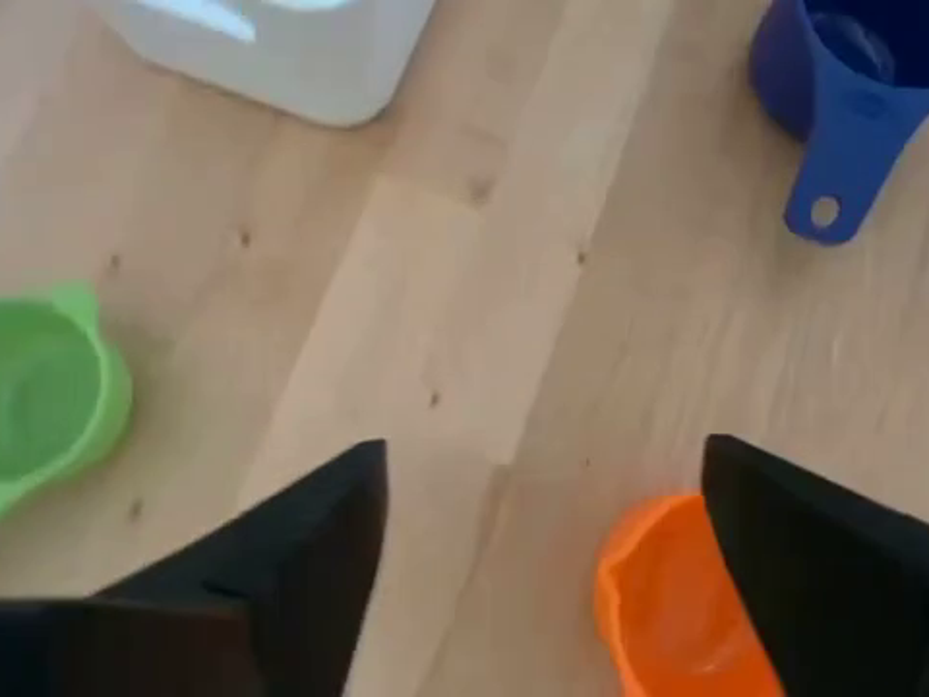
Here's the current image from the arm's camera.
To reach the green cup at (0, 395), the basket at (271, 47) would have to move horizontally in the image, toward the left.
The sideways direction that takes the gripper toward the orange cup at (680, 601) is right.
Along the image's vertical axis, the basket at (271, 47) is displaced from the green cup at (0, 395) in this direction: up.
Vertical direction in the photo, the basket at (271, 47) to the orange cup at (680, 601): down.
